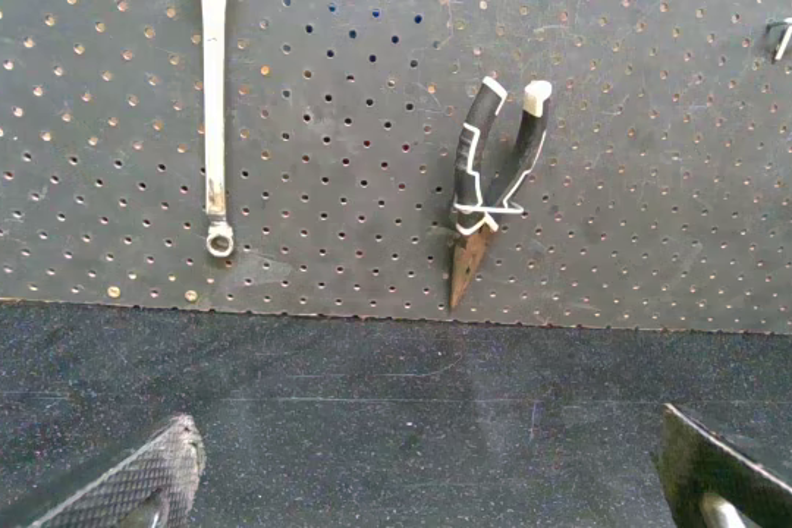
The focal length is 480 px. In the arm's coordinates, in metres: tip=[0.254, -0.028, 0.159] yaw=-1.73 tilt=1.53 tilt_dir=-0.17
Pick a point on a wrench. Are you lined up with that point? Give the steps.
Wrench: pixel (214, 188)
Going straight down, the gripper lands: below the image
Gap right in the image ~ -0.139 m
Gap up in the image ~ 0.221 m
Image right, in the arm's axes = (cos(yaw), sin(yaw)) = (cos(-1.73), sin(-1.73)) = (-0.159, -0.987)
Image up, in the arm's axes = (-sin(yaw), cos(yaw)) = (0.987, -0.159)
Move = gap right * image right + gap up * image up = -0.139 * (-0.159, -0.987) + 0.221 * (0.987, -0.159) = (0.240, 0.102) m
Target = tip + move = (0.254, -0.028) + (0.240, 0.102) = (0.494, 0.074) m
Distance to move = sqrt(0.240**2 + 0.102**2) = 0.261 m
Lined up (within 0.02 m)? 0.261 >= 0.02, so no
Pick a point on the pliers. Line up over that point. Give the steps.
Pliers: pixel (481, 200)
Going straight down, the gripper lands: below the image
Gap right in the image ~ 0.034 m
Gap up in the image ~ 0.223 m
Image right, in the arm's axes = (cos(yaw), sin(yaw)) = (cos(-1.73), sin(-1.73)) = (-0.159, -0.987)
Image up, in the arm's axes = (-sin(yaw), cos(yaw)) = (0.987, -0.159)
Move = gap right * image right + gap up * image up = 0.034 * (-0.159, -0.987) + 0.223 * (0.987, -0.159) = (0.215, -0.069) m
Target = tip + move = (0.254, -0.028) + (0.215, -0.069) = (0.469, -0.097) m
Distance to move = sqrt(0.215**2 + (-0.069)**2) = 0.226 m
Already lined up (within 0.02 m)? 0.226 >= 0.02, so no
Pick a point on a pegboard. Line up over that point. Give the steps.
Pegboard: pixel (707, 198)
Going straight down, the gripper lands: below the image
Gap right in the image ~ 0.209 m
Gap up in the image ~ 0.281 m
Image right, in the arm's axes = (cos(yaw), sin(yaw)) = (cos(-1.73), sin(-1.73)) = (-0.159, -0.987)
Image up, in the arm's axes = (-sin(yaw), cos(yaw)) = (0.987, -0.159)
Move = gap right * image right + gap up * image up = 0.209 * (-0.159, -0.987) + 0.281 * (0.987, -0.159) = (0.244, -0.251) m
Target = tip + move = (0.254, -0.028) + (0.244, -0.251) = (0.498, -0.279) m
Distance to move = sqrt(0.244**2 + (-0.251)**2) = 0.350 m
Already lined up (within 0.02 m)? 0.350 >= 0.02, so no
